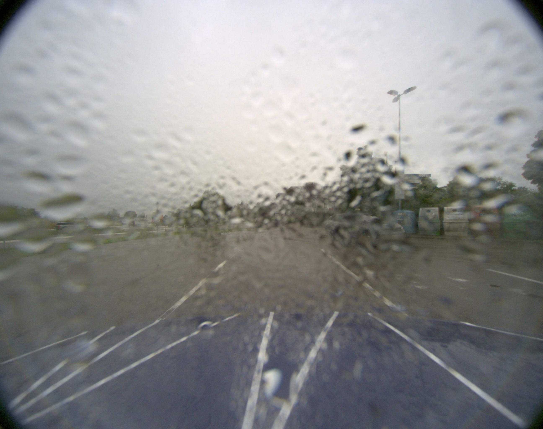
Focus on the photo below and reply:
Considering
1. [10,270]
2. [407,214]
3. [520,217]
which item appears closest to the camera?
[10,270]

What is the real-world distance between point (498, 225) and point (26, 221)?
203ft

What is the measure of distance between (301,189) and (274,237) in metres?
54.4

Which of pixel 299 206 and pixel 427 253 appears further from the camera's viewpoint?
pixel 299 206

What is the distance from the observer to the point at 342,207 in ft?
136

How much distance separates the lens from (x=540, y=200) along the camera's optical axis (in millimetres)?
8534

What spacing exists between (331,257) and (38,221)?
5628cm

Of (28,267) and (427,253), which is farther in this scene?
(427,253)

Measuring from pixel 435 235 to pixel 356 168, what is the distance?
7383 mm

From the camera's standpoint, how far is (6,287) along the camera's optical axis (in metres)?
4.69

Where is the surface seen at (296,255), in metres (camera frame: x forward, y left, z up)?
(7.94, -1.01, -1.62)

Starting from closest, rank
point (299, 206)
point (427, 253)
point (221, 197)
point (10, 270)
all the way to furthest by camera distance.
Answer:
1. point (10, 270)
2. point (427, 253)
3. point (221, 197)
4. point (299, 206)

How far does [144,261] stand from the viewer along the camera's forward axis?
7192 millimetres

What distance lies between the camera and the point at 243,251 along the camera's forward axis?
29.9 ft

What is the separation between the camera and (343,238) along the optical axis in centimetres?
1024

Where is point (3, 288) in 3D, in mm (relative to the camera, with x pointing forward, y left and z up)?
(4672, 6592, -1760)

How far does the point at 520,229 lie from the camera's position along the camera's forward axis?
8970mm

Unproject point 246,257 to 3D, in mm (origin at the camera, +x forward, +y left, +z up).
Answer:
(7706, 1037, -1653)

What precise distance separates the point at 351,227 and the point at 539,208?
27.1 feet

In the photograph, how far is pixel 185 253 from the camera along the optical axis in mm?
8694

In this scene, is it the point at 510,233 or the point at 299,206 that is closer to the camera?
the point at 510,233

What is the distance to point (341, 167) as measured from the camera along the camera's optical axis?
1799 cm

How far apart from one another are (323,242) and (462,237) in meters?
7.53
